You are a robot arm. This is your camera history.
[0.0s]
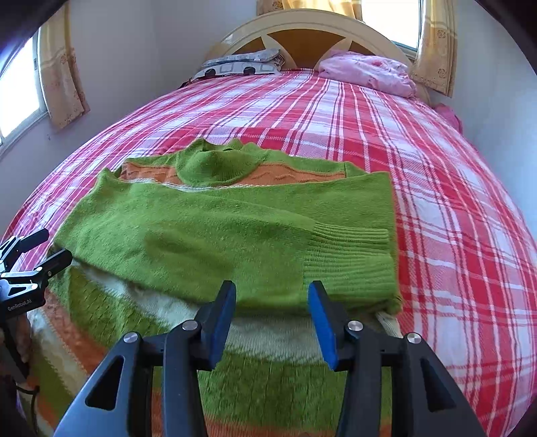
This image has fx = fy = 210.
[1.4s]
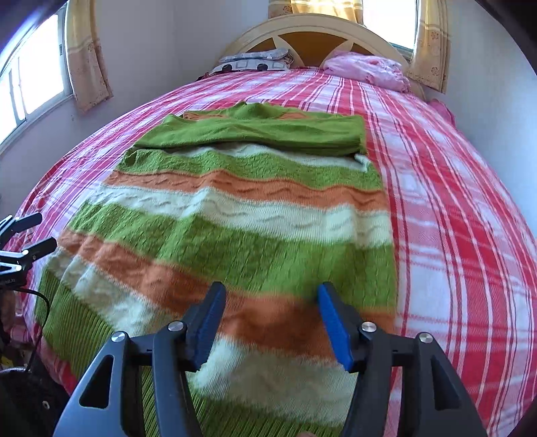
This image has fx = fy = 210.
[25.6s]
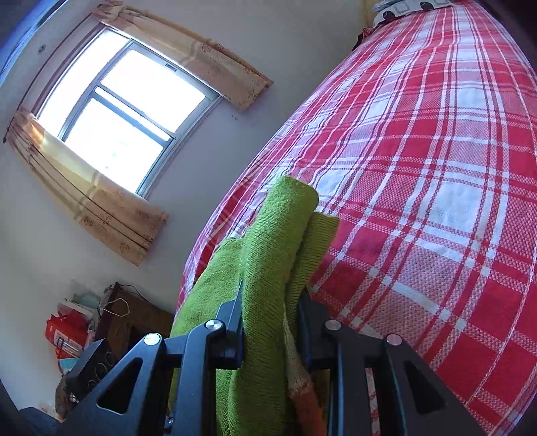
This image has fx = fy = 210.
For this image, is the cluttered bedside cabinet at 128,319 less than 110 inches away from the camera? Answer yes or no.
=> yes
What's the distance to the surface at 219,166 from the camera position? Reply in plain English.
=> The range from the camera to the surface at 219,166 is 51.5 inches.
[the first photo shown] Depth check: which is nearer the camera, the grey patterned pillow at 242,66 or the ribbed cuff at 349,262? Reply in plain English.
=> Out of the grey patterned pillow at 242,66 and the ribbed cuff at 349,262, closest to the camera is the ribbed cuff.
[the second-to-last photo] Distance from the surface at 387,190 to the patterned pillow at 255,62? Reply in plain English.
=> distance from the patterned pillow at 255,62 to the surface at 387,190 is roughly 59.6 inches
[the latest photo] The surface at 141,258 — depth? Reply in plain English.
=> Measured from the camera, the surface at 141,258 is 48.0 inches away.
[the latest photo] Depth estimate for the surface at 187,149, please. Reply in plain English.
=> The distance from the camera to the surface at 187,149 is 47.9 inches.
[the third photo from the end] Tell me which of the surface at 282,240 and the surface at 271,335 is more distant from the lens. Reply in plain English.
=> When the surface at 282,240 and the surface at 271,335 are compared by camera distance, the farther is the surface at 282,240.
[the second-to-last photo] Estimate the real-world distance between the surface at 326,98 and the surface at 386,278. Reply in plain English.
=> In the real scene, the surface at 326,98 and the surface at 386,278 are separated by 22.6 inches, point to point.
